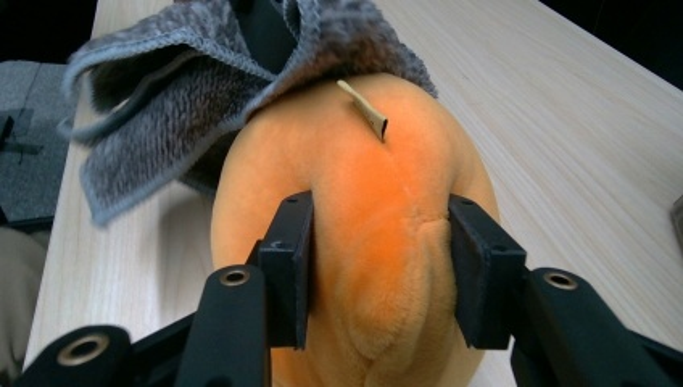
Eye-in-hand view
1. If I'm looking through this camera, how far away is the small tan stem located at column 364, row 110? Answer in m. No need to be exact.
0.09 m.
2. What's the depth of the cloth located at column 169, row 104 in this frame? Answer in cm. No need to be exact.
14 cm.
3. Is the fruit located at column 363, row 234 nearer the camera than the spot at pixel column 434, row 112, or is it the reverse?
The fruit located at column 363, row 234.
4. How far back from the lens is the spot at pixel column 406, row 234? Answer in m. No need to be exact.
0.08 m.
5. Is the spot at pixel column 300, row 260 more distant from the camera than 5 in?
No.
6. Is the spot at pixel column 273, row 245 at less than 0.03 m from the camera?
No.
